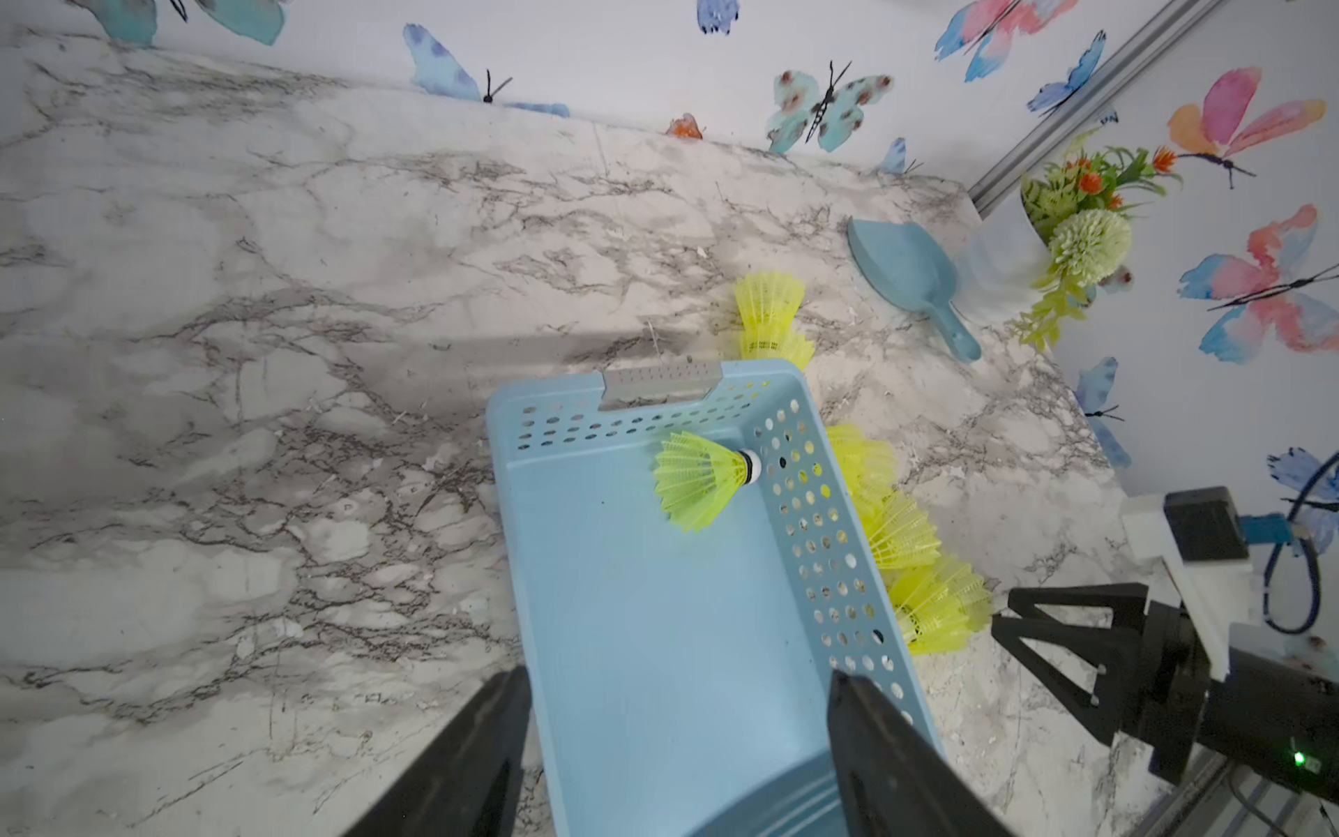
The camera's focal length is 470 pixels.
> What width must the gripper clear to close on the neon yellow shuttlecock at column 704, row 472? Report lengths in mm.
Approximately 58 mm
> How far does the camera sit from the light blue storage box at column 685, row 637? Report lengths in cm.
Approximately 31.3 cm
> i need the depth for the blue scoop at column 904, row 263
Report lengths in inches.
Approximately 22.4 in
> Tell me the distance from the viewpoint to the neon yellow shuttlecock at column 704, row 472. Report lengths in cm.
Approximately 31.8 cm
